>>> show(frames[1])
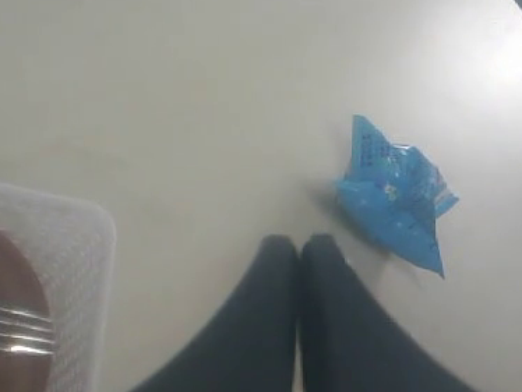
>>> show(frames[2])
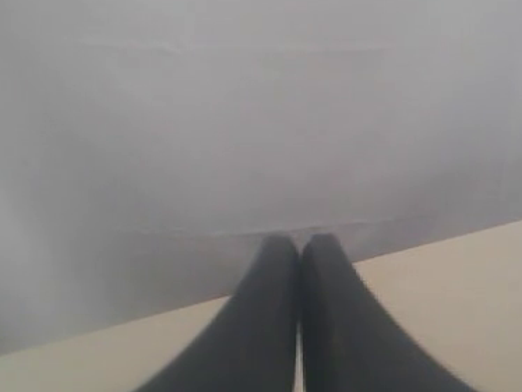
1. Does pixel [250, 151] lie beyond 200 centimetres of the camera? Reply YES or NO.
NO.
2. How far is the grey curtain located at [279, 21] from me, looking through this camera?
93.4 centimetres.
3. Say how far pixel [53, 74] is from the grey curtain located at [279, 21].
30.5 centimetres.
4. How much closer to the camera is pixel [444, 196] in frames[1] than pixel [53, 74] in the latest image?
26.8 centimetres.
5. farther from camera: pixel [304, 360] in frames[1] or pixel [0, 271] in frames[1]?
Pixel [0, 271] in frames[1].
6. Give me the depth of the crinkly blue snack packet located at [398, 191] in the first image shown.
54.6 centimetres.
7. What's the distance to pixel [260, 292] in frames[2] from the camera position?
9.6 centimetres.
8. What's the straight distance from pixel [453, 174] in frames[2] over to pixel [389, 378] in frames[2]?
107.7 centimetres.
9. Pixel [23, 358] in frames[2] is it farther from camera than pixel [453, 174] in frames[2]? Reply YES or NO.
NO.
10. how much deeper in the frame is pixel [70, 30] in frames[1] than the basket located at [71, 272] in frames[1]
13.3 centimetres.
